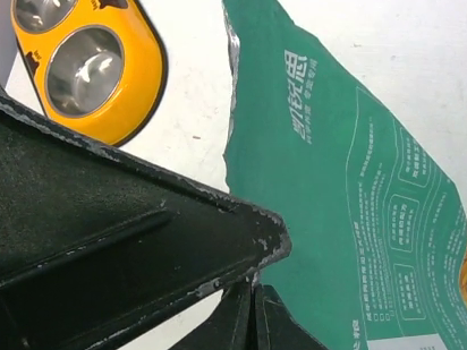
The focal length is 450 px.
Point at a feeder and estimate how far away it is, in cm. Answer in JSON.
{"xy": [128, 102], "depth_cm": 60.0}
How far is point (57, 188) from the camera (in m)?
0.108
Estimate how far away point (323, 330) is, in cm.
17.4
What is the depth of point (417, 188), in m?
0.237
